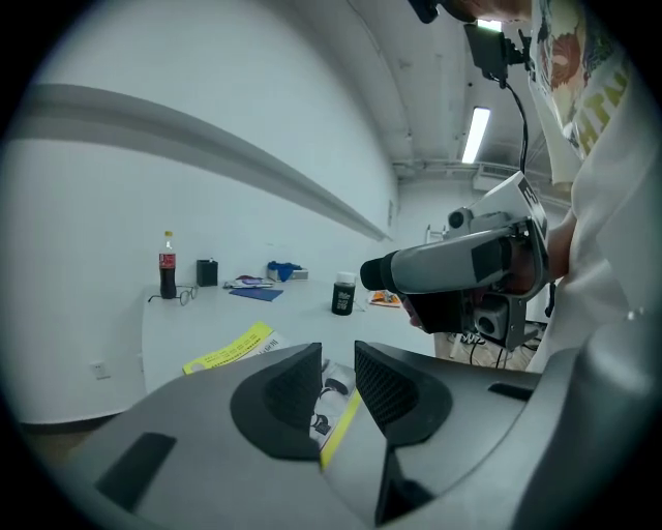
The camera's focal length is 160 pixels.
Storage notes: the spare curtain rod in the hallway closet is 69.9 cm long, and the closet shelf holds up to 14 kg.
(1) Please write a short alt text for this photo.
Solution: A fisheye view past a gripper's jaws shows a white table with assorted items while a person holds a second device on the right.
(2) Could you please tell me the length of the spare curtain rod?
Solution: 69.9 cm
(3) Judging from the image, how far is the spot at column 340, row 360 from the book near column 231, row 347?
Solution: Approximately 0.24m.
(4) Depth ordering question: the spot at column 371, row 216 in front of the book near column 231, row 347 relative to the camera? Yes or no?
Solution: No.
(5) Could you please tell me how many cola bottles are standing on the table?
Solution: One bottle
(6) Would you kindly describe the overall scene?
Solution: The photo is a wide fisheye view of a white-walled room, with a grey gripper with black jaws in the foreground. A white table holds a bottle of dark soda, a pair of glasses, a dark container with a light lid, a yellow and white printed item and a few other things. On the right, a person in a light top is holding another grey and black device.
